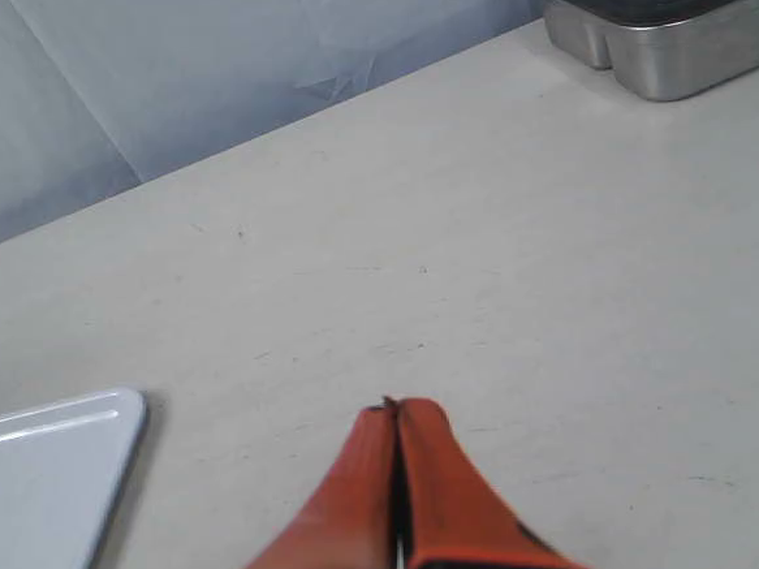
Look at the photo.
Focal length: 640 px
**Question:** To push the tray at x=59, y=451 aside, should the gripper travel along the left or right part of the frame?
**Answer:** Left

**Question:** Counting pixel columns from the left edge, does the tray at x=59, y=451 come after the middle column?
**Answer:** No

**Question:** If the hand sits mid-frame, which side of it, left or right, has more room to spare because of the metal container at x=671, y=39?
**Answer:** Left

